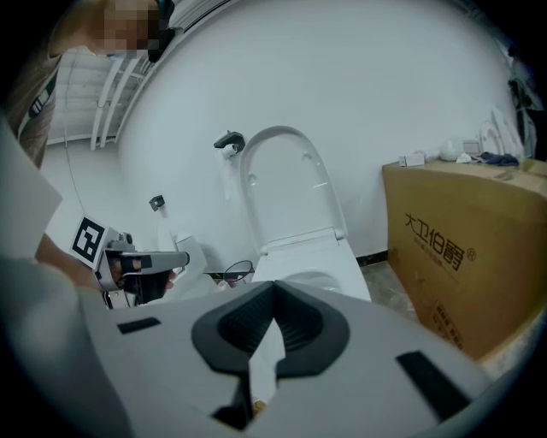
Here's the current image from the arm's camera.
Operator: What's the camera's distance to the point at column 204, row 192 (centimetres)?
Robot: 95.8 centimetres.
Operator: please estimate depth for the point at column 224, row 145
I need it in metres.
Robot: 0.710 metres.
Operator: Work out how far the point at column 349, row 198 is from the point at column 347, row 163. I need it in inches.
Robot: 7.7 inches.
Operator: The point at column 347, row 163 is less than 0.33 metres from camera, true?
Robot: Nope.
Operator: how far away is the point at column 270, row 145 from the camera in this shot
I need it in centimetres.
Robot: 52.8 centimetres.
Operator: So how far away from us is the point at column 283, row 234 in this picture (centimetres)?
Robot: 57.5 centimetres.
